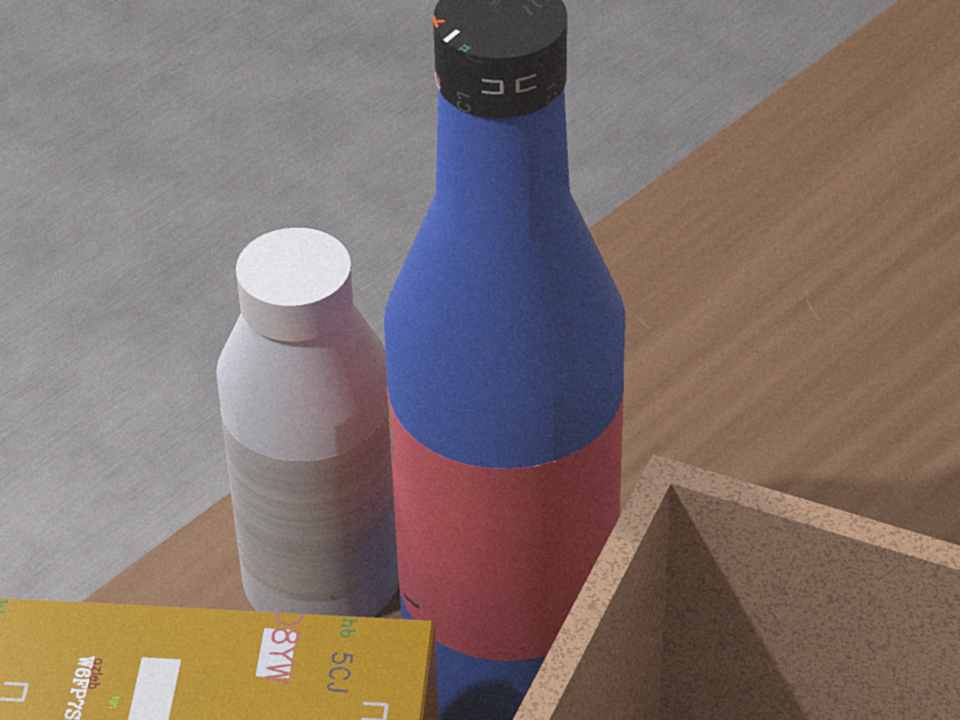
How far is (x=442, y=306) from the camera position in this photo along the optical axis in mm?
623

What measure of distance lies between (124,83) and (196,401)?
1.191 feet

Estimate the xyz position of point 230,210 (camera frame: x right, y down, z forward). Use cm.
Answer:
(-18.7, -11.2, 196.4)

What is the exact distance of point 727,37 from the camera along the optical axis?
82.76 inches

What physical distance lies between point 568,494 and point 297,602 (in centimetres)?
12.2

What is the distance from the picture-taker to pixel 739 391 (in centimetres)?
82.2

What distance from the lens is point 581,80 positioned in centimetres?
206.6

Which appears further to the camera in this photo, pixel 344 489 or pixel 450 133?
pixel 344 489

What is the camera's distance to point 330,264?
0.686m

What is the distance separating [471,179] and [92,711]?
6.69 inches

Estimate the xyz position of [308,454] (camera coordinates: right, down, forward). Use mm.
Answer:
(-46, 25, 703)

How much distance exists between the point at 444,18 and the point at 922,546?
168 mm

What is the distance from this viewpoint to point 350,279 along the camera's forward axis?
0.687 meters

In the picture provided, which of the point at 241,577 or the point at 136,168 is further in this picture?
the point at 136,168

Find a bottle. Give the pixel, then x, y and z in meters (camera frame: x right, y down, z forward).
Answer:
(307,433), at (-0.046, 0.020, 0.697)

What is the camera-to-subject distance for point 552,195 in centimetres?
60.7

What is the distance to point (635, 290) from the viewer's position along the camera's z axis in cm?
85.6

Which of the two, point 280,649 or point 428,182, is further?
point 428,182
